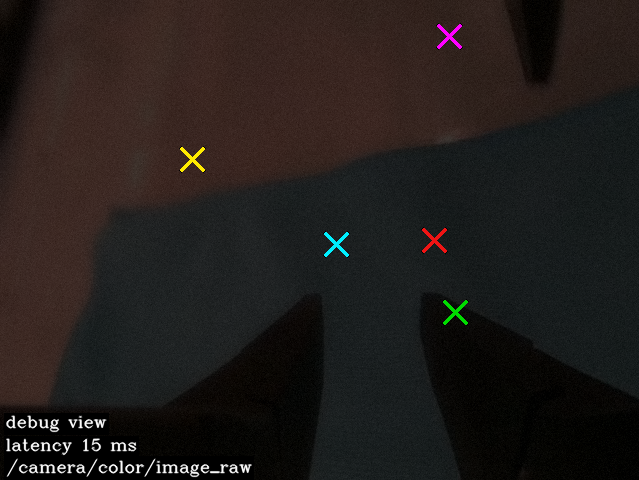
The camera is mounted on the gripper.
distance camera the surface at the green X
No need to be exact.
9 centimeters
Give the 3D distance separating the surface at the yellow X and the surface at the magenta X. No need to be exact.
17 centimeters
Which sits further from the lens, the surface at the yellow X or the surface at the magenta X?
The surface at the yellow X
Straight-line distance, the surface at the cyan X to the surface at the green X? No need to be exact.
12 centimeters
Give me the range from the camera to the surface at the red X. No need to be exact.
19 centimeters
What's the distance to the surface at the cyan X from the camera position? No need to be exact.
21 centimeters
